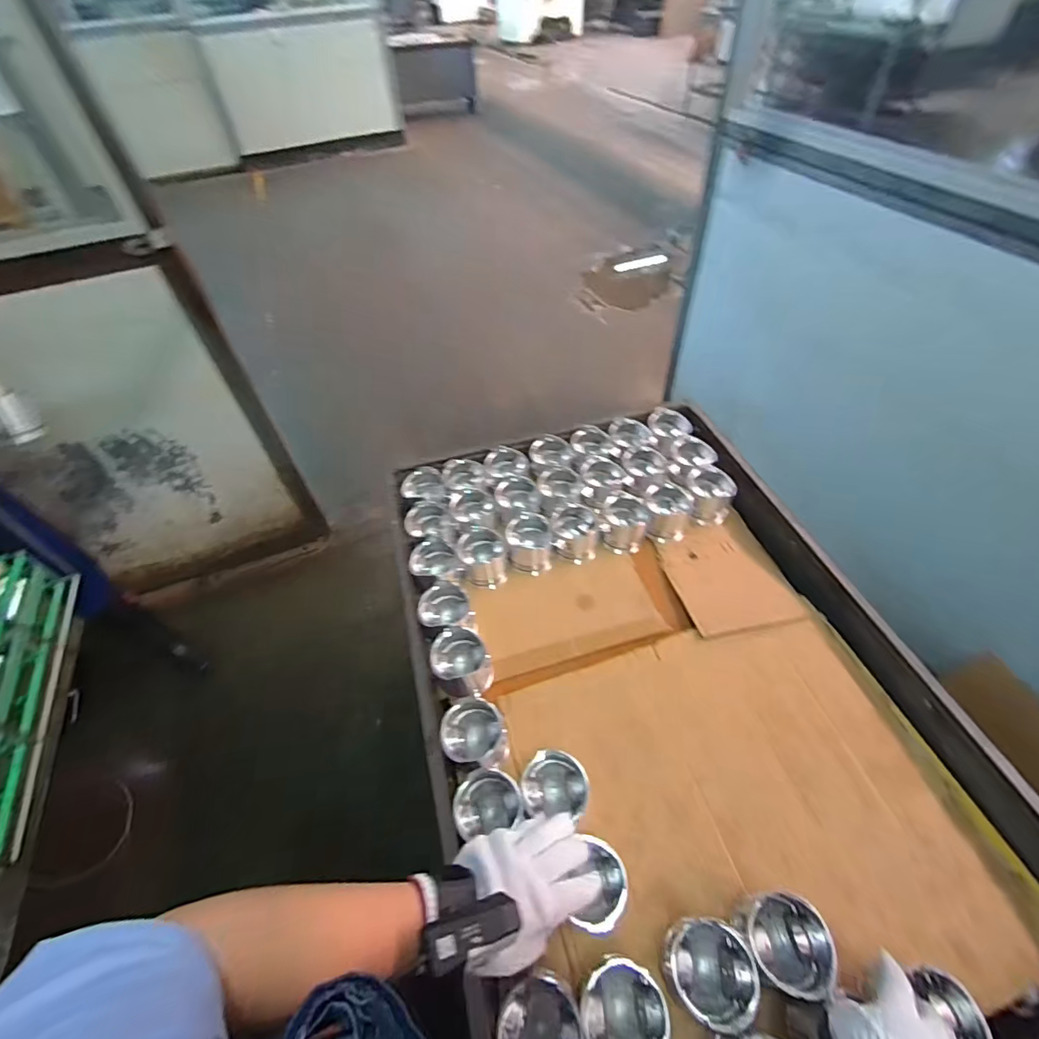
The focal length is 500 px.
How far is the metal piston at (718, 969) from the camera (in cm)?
56.2
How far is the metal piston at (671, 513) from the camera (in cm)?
99.5
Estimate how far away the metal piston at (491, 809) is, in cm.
67.6
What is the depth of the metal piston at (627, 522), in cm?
99.1
